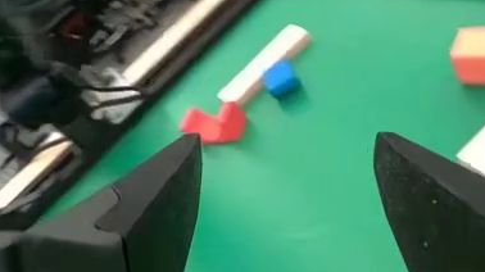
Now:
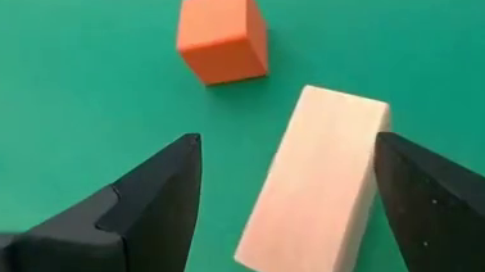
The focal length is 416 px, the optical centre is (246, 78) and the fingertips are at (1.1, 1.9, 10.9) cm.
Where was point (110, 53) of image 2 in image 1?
[404, 54]
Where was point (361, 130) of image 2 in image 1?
out of view
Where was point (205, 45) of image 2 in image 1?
[469, 57]
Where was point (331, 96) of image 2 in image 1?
out of view
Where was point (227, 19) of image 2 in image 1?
out of view
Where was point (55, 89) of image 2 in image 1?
[367, 68]
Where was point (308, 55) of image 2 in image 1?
out of view
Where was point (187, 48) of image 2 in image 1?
[456, 59]
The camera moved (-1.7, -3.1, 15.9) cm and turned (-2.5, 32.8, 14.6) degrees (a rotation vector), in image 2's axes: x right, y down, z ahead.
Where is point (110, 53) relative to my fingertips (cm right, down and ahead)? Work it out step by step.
Match in image 1: (404, 54)
Lens distortion: small
Corrected for the turn = (404, 54) rotated by (2.5, -32.8, -14.6) degrees = (147, 29)
Disparity in x = 147 - 110 = 37 px
Pixels from centre = 147 - 246 = -99 px
Depth = (focal length · move right - pixels from centre · move ahead) / disparity = (416 · (-1.7) - (-99) · 15.9) / 37 = (-707.2 - (-1574.1)) / 37 = 866.9 / 37 = 23.4 cm
Right of the camera = (x - centre x) · depth / focal length = (110 - 246) · 23.4 / 416 = -7.6 cm
Down from the camera = (y - centre y) · depth / focal length = (53 - 78) · 23.4 / 416 = -1.4 cm
Offset = (right, down, depth) - fingertips = (-7.6, -1.4, 23.4) - (1.1, 1.9, 10.9) = (-8.7, -3.3, 12.5) cm
Between the fingers? no
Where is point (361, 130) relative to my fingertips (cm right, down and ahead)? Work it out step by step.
Match in image 1: out of view, so can't triangulate
Depth by eye ≈ 12.4 cm
Right of the camera = (x - centre x) · depth / focal length = (361 - 246) · 12.4 / 416 = 3.4 cm
Down from the camera = (y - centre y) · depth / focal length = (130 - 78) · 12.4 / 416 = 1.6 cm
Offset = (right, down, depth) - fingertips = (3.4, 1.6, 12.4) - (1.1, 1.9, 10.9) = (2.3, -0.3, 1.5) cm
Between the fingers? no
